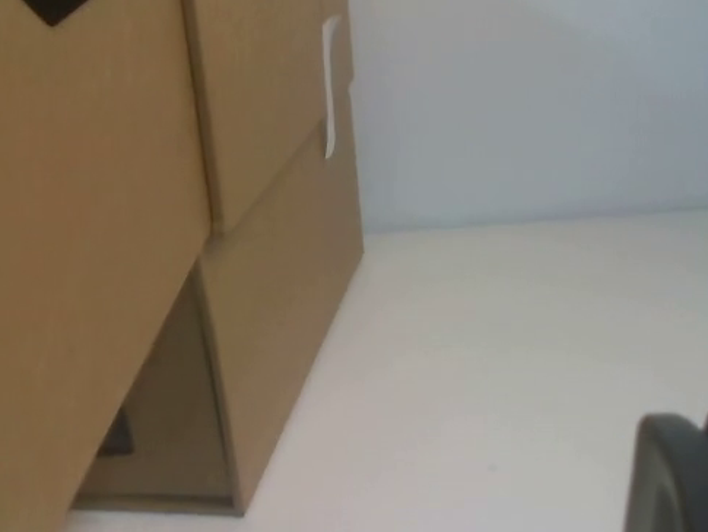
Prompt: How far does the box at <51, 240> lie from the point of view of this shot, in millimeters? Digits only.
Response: 248

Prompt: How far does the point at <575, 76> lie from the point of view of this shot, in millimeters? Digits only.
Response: 705

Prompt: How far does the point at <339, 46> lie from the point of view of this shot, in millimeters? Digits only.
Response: 629

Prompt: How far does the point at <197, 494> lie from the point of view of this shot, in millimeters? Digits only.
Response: 421

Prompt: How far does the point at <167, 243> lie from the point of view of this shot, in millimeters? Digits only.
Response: 329

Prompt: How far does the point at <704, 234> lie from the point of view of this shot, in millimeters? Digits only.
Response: 687

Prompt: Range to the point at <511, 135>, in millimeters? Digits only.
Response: 726

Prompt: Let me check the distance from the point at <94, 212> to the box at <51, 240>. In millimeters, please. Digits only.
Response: 28

